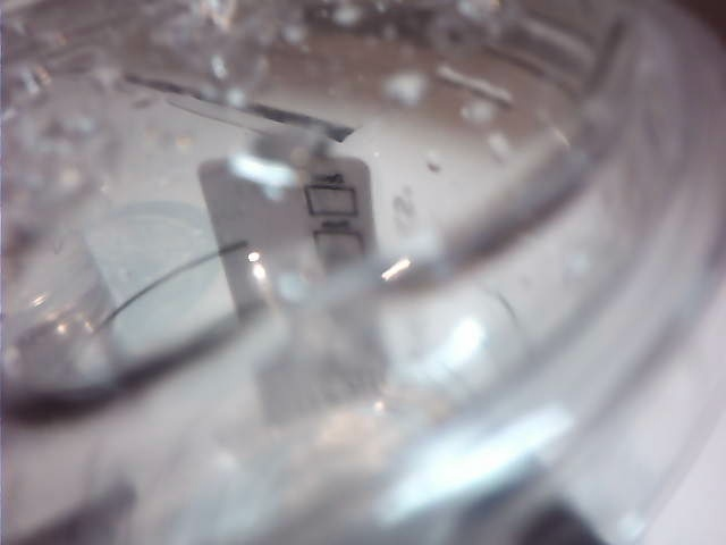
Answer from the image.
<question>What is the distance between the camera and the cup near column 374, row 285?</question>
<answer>Looks like 225 mm.</answer>
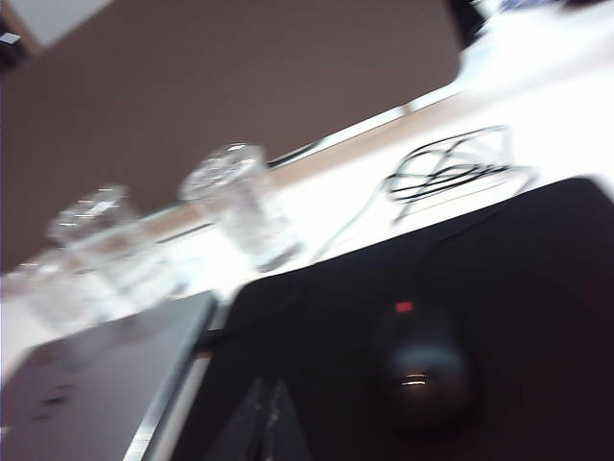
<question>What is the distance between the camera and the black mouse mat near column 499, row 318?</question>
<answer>Looks like 282 mm.</answer>
